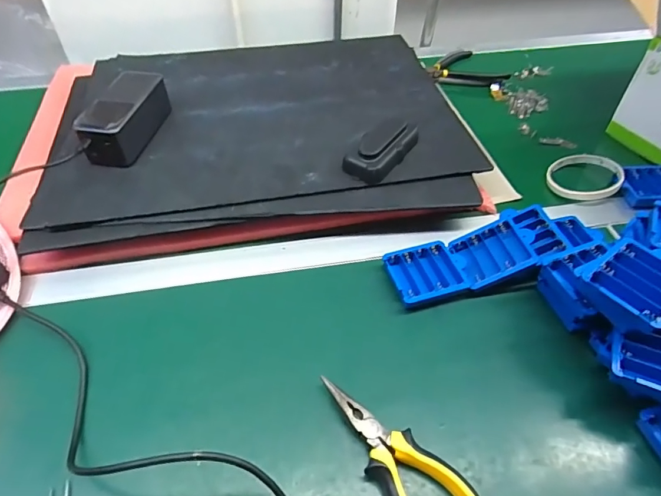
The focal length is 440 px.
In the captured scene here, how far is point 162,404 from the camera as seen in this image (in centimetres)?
36.6

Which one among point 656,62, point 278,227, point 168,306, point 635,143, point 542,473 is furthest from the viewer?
point 635,143

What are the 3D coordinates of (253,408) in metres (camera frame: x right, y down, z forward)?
(-0.064, 0.132, 0.364)

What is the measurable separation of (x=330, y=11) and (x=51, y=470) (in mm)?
976

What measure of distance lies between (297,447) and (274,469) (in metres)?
0.02

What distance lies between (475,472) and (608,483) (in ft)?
0.32

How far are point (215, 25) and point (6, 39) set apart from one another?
563mm

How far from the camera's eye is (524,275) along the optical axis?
43.5 cm

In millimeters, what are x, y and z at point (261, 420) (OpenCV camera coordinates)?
(-56, 140, 357)

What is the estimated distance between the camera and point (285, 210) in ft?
1.52

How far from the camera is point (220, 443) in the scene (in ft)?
1.13

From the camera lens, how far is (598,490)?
326 mm

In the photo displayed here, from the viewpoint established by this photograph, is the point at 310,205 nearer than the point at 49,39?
Yes

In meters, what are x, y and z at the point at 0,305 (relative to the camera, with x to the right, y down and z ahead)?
(-0.318, 0.055, 0.425)

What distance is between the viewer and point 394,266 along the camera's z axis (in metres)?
0.45

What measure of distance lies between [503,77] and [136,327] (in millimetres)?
646

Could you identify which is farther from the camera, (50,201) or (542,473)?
(50,201)

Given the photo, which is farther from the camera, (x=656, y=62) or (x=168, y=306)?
(x=656, y=62)

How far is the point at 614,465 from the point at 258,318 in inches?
12.36

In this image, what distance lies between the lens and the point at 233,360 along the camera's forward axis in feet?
1.29

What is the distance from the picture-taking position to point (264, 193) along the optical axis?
473mm

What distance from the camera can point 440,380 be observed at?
0.38 m

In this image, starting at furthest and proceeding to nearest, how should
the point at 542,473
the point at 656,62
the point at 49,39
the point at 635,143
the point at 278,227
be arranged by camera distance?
the point at 49,39, the point at 635,143, the point at 656,62, the point at 278,227, the point at 542,473
